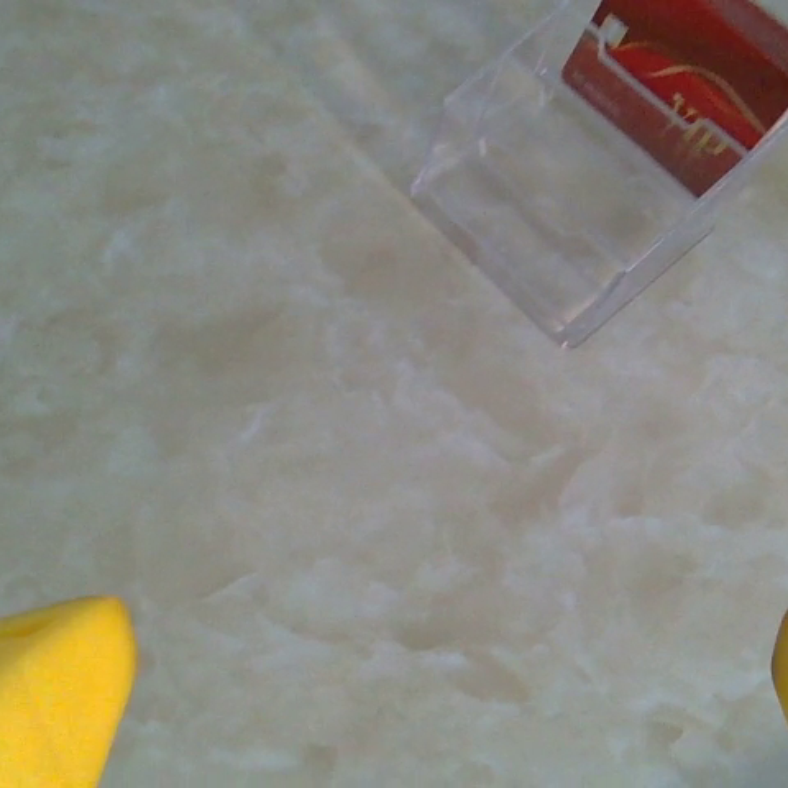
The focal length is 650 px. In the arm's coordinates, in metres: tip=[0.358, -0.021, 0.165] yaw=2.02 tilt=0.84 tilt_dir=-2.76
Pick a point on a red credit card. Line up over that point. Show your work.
Red credit card: at (719, 61)
Spot straight below the gripper: (422, 648)
Gap right in the image ≈ 0.104 m
Gap up in the image ≈ 0.203 m
Image right, in the arm's axes = (cos(yaw), sin(yaw)) = (cos(2.02), sin(2.02)) = (-0.434, 0.901)
Image up, in the arm's axes = (-sin(yaw), cos(yaw)) = (-0.901, -0.434)
Move = gap right × image right + gap up × image up = 0.104 × (-0.434, 0.901) + 0.203 × (-0.901, -0.434) = (-0.228, 0.006) m
Target = tip + move = (0.358, -0.021) + (-0.228, 0.006) = (0.130, -0.015) m
Length of the move = √((-0.228)² + 0.006²) = 0.228 m
Lined up already (within 0.02 m)? 0.228 ≥ 0.02, so no
